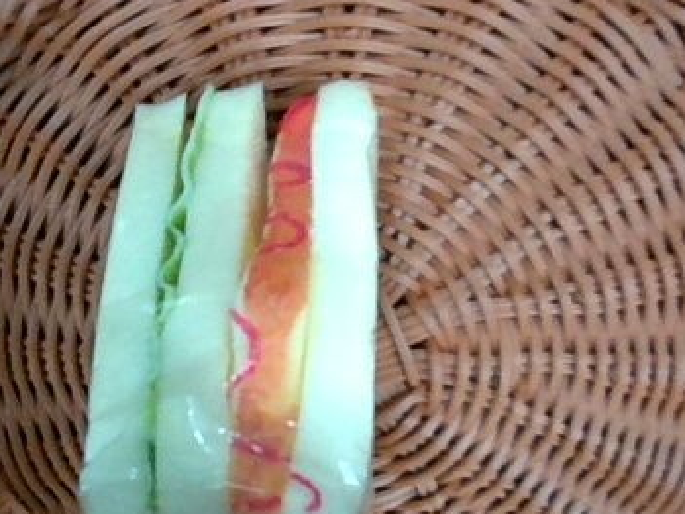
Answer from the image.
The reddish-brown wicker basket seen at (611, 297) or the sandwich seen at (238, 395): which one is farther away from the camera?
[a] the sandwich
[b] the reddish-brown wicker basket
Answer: b
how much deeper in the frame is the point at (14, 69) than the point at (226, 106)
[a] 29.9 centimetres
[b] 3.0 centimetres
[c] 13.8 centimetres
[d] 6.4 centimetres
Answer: b
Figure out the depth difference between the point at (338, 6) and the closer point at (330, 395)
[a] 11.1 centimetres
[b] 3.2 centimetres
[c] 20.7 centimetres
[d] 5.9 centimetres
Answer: d
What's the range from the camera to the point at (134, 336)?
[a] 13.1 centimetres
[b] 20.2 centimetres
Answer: a
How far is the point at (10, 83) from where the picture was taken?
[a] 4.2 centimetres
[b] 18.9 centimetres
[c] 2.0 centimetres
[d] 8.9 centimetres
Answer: b
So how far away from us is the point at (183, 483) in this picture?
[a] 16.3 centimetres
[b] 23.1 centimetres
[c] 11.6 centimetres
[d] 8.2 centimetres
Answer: c
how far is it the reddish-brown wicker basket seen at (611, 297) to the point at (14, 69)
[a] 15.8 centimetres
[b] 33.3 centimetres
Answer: a
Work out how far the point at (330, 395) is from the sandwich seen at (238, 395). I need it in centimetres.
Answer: 1.5 centimetres
